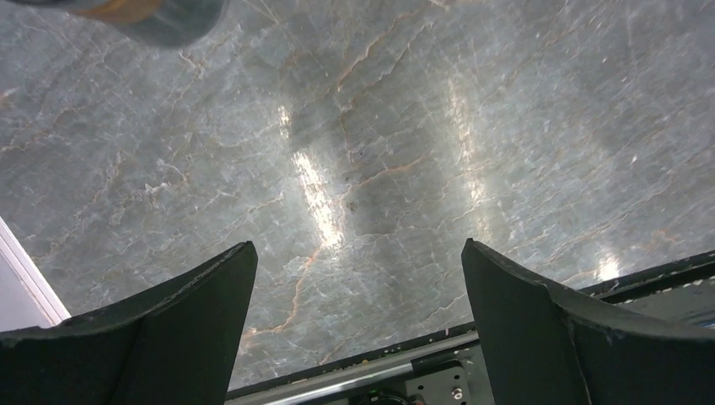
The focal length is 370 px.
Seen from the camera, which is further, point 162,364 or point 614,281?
point 614,281

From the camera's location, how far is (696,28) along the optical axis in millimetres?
295

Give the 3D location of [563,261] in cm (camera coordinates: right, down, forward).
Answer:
(19.9, 5.9, 36.1)

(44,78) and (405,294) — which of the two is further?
(405,294)

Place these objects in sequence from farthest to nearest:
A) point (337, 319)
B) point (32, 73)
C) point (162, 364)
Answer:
point (337, 319) → point (32, 73) → point (162, 364)

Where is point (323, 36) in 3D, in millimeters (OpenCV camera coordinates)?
(-30, -126, 275)

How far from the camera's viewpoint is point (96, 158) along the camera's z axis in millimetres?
292

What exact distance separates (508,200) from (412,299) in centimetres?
13.2

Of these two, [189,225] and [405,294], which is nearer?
[189,225]

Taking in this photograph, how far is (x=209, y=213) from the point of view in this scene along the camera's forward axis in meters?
0.315

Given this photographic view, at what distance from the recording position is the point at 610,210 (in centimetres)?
34.5

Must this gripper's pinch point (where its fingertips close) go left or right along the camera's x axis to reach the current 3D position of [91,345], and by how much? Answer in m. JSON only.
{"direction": "left", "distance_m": 0.042}

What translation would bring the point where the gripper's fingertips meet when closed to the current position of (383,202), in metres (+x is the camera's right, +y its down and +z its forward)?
(0.019, -0.020, 0.175)

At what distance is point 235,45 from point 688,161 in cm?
41.0

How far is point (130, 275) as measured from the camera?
0.329 meters

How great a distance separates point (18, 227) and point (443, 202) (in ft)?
1.198

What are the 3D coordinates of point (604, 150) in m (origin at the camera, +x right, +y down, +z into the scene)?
(0.216, -0.047, 0.324)

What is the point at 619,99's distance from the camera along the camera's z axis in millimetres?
309

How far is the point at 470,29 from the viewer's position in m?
0.282

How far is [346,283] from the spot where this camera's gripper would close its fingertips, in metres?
0.209

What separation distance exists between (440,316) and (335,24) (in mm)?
287

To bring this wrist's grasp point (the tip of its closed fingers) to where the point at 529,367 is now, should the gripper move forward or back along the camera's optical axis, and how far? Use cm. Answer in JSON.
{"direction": "back", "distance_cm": 5.8}

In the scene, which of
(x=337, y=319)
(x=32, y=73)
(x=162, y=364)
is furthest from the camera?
(x=337, y=319)

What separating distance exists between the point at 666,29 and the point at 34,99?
19.69 inches

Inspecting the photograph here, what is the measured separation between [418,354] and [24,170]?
1.289 feet

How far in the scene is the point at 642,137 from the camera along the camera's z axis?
12.69 inches

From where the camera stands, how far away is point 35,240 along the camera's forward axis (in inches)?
12.25
